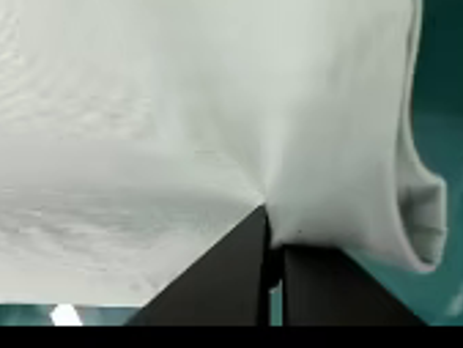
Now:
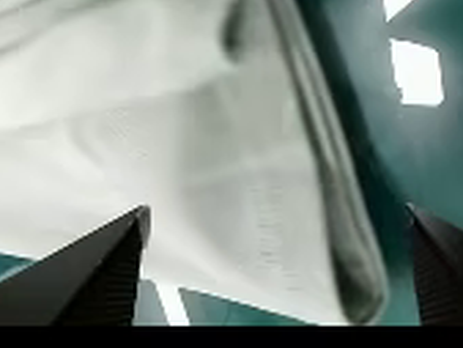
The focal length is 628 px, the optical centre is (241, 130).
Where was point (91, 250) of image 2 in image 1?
on the gripper
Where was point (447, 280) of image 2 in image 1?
on the gripper
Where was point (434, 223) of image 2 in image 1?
on the gripper
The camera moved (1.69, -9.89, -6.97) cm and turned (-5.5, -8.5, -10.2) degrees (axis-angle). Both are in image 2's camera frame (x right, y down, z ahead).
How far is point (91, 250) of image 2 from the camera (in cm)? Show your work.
In image 1: it moves with the camera, so can't triangulate
Estimated depth ≈ 13.4 cm
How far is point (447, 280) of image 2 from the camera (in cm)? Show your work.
In image 1: it moves with the camera, so can't triangulate
Estimated depth ≈ 14.1 cm
